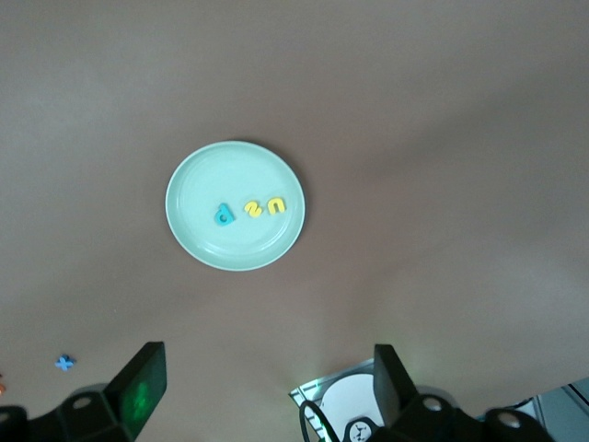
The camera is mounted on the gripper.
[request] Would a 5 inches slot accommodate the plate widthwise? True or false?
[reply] False
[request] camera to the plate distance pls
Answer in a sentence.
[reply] From the viewpoint of this photo, the plate is 20.7 inches away.
